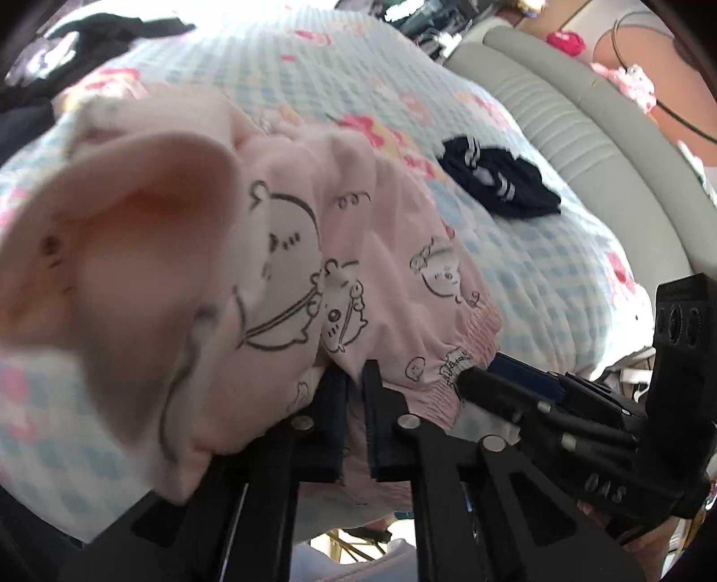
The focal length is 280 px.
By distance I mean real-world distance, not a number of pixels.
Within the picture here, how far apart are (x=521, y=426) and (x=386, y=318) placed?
82 mm

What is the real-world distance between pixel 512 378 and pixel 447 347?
66 mm

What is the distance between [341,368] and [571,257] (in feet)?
1.15

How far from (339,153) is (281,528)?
0.443 feet

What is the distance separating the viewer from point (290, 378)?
0.08 metres

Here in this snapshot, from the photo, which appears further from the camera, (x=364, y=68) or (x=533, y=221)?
(x=364, y=68)

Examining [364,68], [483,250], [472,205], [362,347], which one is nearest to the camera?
[362,347]

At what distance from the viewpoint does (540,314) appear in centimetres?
22.5

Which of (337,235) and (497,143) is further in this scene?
(497,143)

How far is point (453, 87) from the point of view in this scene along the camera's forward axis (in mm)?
548

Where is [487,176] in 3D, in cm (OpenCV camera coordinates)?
(16.0, -14.2, 27.5)

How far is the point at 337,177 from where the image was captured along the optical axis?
112 mm

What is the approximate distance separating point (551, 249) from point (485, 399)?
0.28 metres

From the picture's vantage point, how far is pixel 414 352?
0.12 m

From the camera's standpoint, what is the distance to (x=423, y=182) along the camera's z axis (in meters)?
0.25

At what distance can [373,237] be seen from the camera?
130mm

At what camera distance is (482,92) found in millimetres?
604

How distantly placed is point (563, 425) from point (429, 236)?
117mm

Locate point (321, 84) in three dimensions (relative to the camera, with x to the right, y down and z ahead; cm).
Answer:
(-4.3, -29.5, 29.9)

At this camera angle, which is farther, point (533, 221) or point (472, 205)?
point (533, 221)

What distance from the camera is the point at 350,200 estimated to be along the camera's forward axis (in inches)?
4.57

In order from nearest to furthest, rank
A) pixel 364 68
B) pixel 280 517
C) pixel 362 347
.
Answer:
pixel 280 517 → pixel 362 347 → pixel 364 68

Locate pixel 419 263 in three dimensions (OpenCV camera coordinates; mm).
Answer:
(35, -18, 140)
